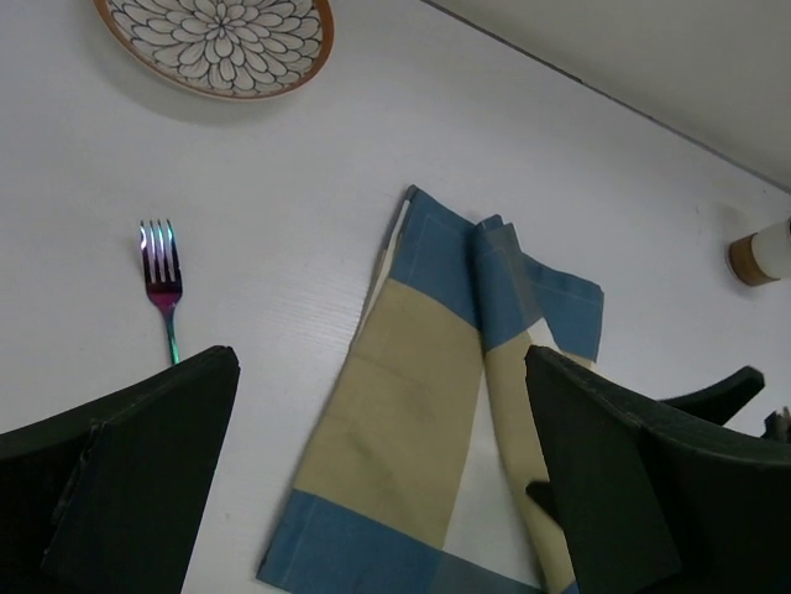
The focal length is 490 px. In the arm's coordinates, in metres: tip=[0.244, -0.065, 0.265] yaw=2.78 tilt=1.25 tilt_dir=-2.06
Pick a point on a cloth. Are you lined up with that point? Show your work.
Cloth: at (408, 500)
Where the gripper would land if lowered vertically: (275, 427)
Gap right in the image ≈ 0.113 m
Gap up in the image ≈ -0.056 m
Image right, in the arm's axes = (cos(yaw), sin(yaw)) = (cos(2.78), sin(2.78)) = (-0.935, 0.354)
Image up, in the arm's axes = (-sin(yaw), cos(yaw)) = (-0.354, -0.935)
Move = gap right × image right + gap up × image up = 0.113 × (-0.935, 0.354) + (-0.056) × (-0.354, -0.935) = (-0.086, 0.092) m
Goal = tip + move = (0.244, -0.065) + (-0.086, 0.092) = (0.158, 0.027) m
Length of the move = √((-0.086)² + 0.092²) = 0.126 m
Lined up (within 0.02 m)? 0.126 ≥ 0.02, so no
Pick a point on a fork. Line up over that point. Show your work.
Fork: at (161, 256)
Where the gripper would land if lowered vertically: (275, 427)
Gap right in the image ≈ -0.099 m
Gap up in the image ≈ 0.125 m
Image right, in the arm's axes = (cos(yaw), sin(yaw)) = (cos(2.78), sin(2.78)) = (-0.935, 0.354)
Image up, in the arm's axes = (-sin(yaw), cos(yaw)) = (-0.354, -0.935)
Move = gap right × image right + gap up × image up = -0.099 × (-0.935, 0.354) + 0.125 × (-0.354, -0.935) = (0.048, -0.152) m
Goal = tip + move = (0.244, -0.065) + (0.048, -0.152) = (0.292, -0.217) m
Length of the move = √(0.048² + (-0.152)²) = 0.159 m
Lined up already (within 0.02 m)? 0.159 ≥ 0.02, so no
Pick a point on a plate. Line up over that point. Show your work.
Plate: at (245, 50)
Where the gripper would land if lowered vertically: (275, 427)
Gap right in the image ≈ -0.057 m
Gap up in the image ≈ 0.341 m
Image right, in the arm's axes = (cos(yaw), sin(yaw)) = (cos(2.78), sin(2.78)) = (-0.935, 0.354)
Image up, in the arm's axes = (-sin(yaw), cos(yaw)) = (-0.354, -0.935)
Move = gap right × image right + gap up × image up = -0.057 × (-0.935, 0.354) + 0.341 × (-0.354, -0.935) = (-0.067, -0.339) m
Goal = tip + move = (0.244, -0.065) + (-0.067, -0.339) = (0.177, -0.404) m
Length of the move = √((-0.067)² + (-0.339)²) = 0.346 m
Lined up already (within 0.02 m)? 0.346 ≥ 0.02, so no
